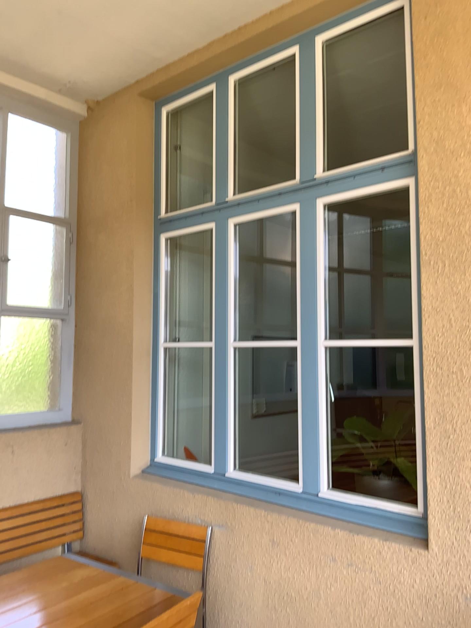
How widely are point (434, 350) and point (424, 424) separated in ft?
0.98

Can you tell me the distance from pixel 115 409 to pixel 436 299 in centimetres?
222

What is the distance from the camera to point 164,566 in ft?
9.95

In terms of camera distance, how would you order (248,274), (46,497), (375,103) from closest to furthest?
(46,497) < (375,103) < (248,274)

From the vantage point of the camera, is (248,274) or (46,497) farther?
(248,274)

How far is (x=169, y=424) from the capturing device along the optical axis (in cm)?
372

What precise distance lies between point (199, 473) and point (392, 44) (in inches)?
108

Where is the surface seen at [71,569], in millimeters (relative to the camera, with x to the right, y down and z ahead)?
(-756, 1213, 2426)

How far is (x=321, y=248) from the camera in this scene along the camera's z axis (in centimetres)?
272

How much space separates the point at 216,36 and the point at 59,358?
2430mm

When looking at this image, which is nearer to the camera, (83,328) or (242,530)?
(242,530)

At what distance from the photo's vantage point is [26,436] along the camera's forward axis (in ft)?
11.1

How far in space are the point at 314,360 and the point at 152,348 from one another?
1.23 m

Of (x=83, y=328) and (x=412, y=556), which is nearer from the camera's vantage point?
(x=412, y=556)

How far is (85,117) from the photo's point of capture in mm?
3959

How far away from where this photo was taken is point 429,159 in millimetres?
2178

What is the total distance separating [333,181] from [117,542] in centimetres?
260

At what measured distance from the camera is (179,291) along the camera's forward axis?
383cm

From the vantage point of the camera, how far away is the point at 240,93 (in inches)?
145

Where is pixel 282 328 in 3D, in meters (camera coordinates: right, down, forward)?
(0.44, 0.20, 4.90)

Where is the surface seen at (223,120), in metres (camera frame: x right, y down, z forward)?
(-0.07, -1.19, 3.34)

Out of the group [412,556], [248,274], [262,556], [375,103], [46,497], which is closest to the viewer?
[412,556]

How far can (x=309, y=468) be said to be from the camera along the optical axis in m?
2.71
